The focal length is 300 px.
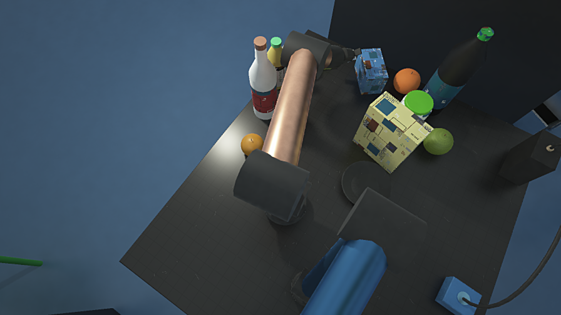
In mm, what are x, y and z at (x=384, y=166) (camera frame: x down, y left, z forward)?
(27, -311, 904)

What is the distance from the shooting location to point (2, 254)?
1540mm

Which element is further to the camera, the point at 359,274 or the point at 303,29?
the point at 303,29

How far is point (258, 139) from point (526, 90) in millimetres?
1017

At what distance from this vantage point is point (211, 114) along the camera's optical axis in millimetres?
1874

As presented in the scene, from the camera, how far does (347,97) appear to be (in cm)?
101.8

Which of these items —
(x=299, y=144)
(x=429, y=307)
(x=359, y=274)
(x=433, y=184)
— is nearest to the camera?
(x=359, y=274)

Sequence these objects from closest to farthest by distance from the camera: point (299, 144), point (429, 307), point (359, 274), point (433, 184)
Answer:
1. point (359, 274)
2. point (299, 144)
3. point (429, 307)
4. point (433, 184)

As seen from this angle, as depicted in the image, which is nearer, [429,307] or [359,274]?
[359,274]

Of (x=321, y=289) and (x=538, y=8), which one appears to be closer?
(x=321, y=289)

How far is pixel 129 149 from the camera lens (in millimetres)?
1777

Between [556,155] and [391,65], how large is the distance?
753mm

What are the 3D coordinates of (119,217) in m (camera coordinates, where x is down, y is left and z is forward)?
(0.322, 0.859, 1.616)

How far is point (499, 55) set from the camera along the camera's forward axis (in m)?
1.074

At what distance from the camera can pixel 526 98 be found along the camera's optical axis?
1145 millimetres

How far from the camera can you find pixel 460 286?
0.746m

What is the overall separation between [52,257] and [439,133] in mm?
1834

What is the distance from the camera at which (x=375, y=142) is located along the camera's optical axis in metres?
0.861

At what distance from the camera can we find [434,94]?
2.972 ft

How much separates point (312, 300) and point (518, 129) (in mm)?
1018

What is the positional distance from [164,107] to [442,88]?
157.1 centimetres

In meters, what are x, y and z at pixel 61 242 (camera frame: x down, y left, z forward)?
(0.440, 1.128, 1.564)

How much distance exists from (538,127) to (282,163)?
1874 mm
